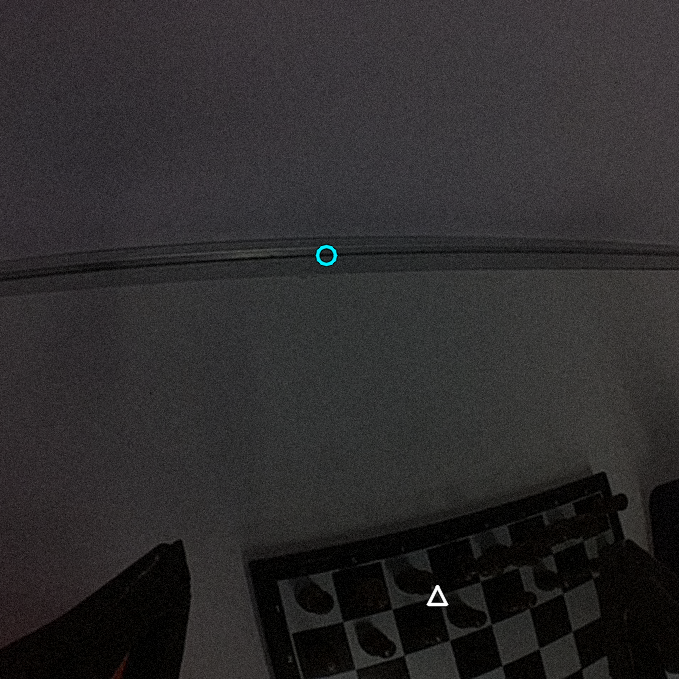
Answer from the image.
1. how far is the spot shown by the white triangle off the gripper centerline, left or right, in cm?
2.7 to the right
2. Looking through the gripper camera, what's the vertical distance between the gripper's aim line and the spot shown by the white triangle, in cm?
18.0 down
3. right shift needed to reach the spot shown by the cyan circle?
Nope
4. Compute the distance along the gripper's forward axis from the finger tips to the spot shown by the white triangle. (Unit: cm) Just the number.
11.4
